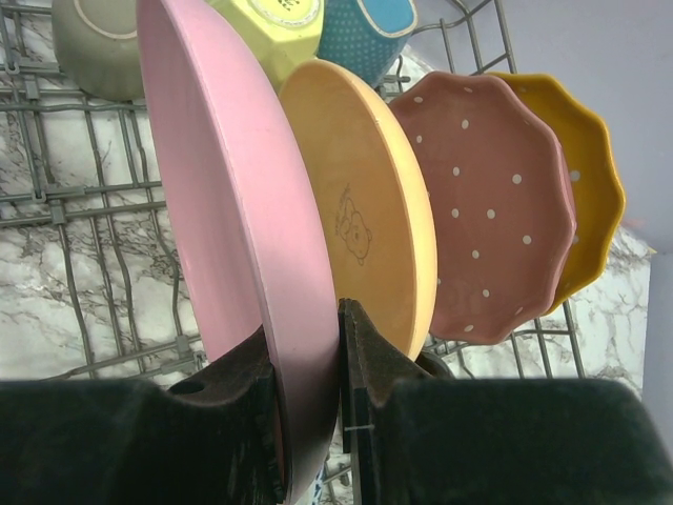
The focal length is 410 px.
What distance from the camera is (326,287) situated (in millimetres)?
100

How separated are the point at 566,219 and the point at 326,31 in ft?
0.672

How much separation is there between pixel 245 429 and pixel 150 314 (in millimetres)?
267

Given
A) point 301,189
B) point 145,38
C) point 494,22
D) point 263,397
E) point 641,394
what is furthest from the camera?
point 641,394

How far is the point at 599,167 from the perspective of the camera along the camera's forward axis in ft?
0.869

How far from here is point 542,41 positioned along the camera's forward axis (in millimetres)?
411

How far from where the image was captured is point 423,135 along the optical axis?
32.2 centimetres

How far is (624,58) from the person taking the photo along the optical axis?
403 millimetres

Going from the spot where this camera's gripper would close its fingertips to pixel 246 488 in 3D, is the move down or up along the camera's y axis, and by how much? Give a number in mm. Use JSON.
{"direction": "down", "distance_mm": 17}

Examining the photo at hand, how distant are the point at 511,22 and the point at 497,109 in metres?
0.215

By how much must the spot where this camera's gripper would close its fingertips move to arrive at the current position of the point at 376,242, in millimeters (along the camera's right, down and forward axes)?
(27, -27, 91)

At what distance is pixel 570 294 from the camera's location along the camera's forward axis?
29.1cm

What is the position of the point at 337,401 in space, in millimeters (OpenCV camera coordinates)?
(-1, 37, 106)

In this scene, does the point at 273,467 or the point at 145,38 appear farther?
the point at 145,38

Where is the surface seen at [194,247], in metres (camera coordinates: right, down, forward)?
(-0.086, -0.005, 0.242)

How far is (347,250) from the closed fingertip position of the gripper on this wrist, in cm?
12.8

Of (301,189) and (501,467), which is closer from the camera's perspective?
(501,467)

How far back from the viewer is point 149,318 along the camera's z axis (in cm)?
29.1

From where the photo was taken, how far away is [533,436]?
1.20 inches

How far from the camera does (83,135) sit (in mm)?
286

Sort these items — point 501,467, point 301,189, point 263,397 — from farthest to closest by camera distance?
point 301,189
point 263,397
point 501,467

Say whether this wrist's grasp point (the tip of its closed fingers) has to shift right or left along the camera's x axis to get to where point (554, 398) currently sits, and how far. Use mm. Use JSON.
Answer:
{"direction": "right", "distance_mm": 23}

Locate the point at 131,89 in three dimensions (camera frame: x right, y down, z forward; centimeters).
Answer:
(-14.3, -11.4, 28.2)

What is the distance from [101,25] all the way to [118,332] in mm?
191

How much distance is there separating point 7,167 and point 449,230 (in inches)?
12.03

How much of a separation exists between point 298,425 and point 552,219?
0.672 feet
